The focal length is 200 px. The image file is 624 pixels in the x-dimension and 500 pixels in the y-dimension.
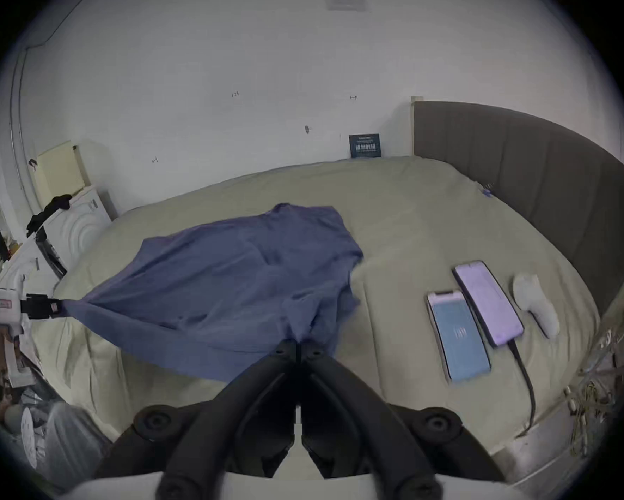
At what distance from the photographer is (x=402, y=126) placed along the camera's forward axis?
0.936 meters

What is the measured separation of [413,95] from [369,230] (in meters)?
1.024

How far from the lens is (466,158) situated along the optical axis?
53.1cm

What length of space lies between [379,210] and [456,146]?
0.497 metres

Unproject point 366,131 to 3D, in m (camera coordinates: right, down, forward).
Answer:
(0.309, -0.654, 0.962)

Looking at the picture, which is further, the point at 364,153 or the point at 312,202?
the point at 364,153

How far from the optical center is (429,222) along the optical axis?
1.320 feet

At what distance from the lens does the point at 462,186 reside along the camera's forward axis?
486 millimetres

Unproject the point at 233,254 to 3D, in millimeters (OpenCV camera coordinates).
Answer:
(-146, 9, 354)

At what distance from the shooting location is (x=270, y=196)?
2.136 feet

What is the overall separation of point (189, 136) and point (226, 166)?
304 millimetres

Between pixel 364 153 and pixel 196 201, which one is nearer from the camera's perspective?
pixel 196 201

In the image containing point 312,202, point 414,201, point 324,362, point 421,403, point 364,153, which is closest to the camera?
point 324,362

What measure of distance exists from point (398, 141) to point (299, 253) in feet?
3.430

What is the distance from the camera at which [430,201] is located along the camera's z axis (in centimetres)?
46.4

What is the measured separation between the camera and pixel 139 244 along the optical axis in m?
0.543

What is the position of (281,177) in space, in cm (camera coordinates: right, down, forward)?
(-12.9, -31.4, 82.9)

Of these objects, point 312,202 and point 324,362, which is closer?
point 324,362

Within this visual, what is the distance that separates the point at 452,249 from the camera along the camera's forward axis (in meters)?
0.334

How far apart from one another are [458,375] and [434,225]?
31.6 cm

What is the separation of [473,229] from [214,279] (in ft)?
1.789

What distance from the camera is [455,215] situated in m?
0.403

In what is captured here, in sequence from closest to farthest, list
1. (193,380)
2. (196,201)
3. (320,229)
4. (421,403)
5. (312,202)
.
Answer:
1. (421,403)
2. (193,380)
3. (320,229)
4. (312,202)
5. (196,201)
